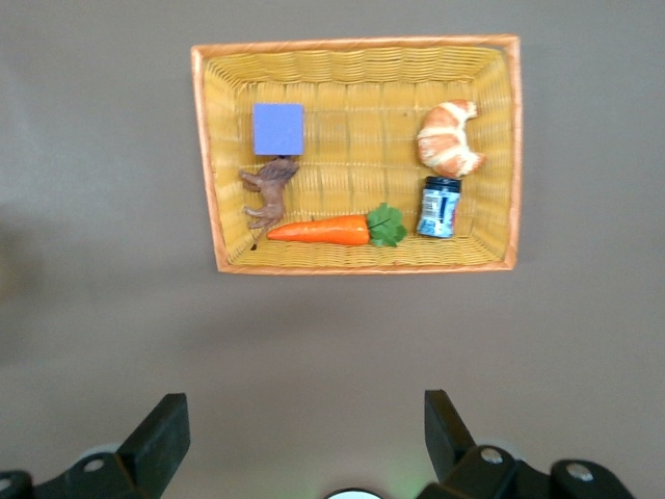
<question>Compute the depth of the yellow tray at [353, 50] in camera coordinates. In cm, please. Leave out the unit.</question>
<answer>47.5</answer>
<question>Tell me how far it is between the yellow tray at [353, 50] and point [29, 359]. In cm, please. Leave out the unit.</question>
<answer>67.5</answer>
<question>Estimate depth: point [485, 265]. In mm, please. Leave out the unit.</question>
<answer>521</answer>
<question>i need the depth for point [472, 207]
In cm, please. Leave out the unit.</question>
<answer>55.8</answer>
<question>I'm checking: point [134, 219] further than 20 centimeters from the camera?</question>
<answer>yes</answer>
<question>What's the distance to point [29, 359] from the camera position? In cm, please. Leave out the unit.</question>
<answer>63.6</answer>
